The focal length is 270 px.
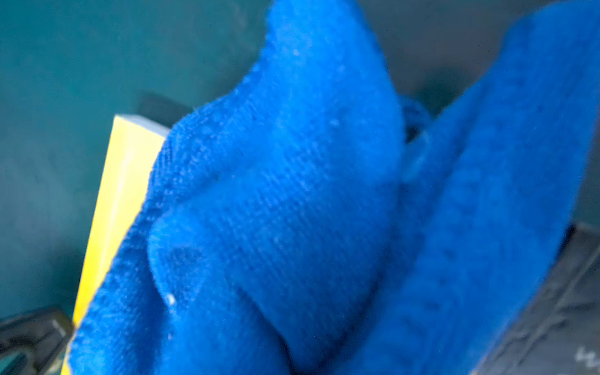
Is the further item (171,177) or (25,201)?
(25,201)

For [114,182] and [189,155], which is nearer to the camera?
[189,155]

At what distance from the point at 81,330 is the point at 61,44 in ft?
0.34

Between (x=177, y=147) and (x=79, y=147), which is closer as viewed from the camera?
(x=177, y=147)

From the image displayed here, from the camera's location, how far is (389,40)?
88 millimetres

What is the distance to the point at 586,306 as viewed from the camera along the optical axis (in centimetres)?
6.7

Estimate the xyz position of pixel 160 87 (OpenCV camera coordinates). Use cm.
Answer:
(-5.3, -3.5, 10.0)

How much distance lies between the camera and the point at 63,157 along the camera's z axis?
110 millimetres

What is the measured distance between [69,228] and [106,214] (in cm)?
2.4

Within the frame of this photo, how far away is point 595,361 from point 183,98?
13.2 centimetres

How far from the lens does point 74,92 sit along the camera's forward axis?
0.11 metres

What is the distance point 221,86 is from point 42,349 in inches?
4.54

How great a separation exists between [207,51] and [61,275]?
118mm

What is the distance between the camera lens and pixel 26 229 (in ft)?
0.39

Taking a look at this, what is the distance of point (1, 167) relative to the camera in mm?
115

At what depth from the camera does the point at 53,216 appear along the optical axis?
115mm

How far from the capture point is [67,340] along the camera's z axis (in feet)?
0.33

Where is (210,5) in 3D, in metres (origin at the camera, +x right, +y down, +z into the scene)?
(-0.031, -0.058, 0.095)

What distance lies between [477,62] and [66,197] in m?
0.16

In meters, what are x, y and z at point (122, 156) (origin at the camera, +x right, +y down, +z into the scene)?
(-0.071, -0.011, 0.103)

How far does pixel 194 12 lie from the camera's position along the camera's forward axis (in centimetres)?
9.6
